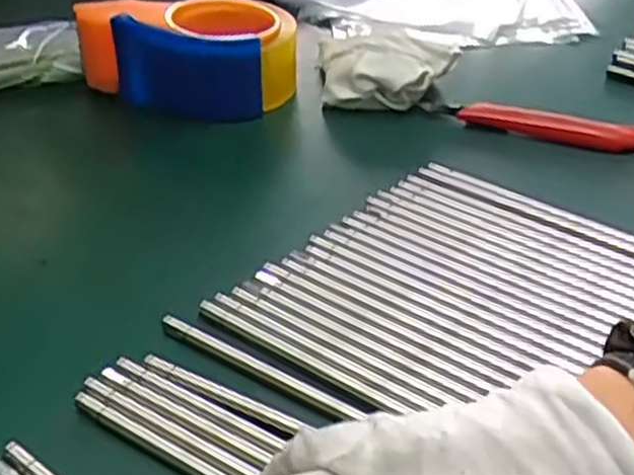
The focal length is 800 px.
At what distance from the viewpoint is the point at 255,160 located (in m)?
0.515

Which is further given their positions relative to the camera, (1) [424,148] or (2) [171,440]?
(1) [424,148]

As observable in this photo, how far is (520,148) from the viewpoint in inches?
20.18

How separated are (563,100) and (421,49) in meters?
0.131

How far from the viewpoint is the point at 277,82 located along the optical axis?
21.42 inches

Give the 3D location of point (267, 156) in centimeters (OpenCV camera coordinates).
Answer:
(-3.2, -5.2, 51.4)

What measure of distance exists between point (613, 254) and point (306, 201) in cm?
17.3

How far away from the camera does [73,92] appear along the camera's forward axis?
0.574m

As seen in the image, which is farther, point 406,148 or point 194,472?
point 406,148

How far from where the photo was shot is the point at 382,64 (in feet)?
1.727

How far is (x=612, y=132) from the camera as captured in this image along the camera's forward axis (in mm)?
501

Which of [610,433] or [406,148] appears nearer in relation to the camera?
[610,433]

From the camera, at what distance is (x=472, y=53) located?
2.038 feet

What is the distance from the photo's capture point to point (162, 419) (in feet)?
1.142

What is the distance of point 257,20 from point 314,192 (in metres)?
0.156

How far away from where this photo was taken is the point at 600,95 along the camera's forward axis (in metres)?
0.582

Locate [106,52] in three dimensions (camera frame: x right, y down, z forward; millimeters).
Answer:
(-142, -125, 546)

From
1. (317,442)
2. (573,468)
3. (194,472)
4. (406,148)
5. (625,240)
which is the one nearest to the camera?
(573,468)

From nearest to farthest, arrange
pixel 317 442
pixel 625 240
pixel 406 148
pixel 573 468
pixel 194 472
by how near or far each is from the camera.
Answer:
pixel 573 468 < pixel 317 442 < pixel 194 472 < pixel 625 240 < pixel 406 148

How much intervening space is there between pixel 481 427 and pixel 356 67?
0.328 meters

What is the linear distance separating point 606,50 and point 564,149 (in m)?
0.133

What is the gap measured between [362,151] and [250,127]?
0.079m

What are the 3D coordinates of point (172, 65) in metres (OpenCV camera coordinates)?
(-0.095, -0.114, 0.534)
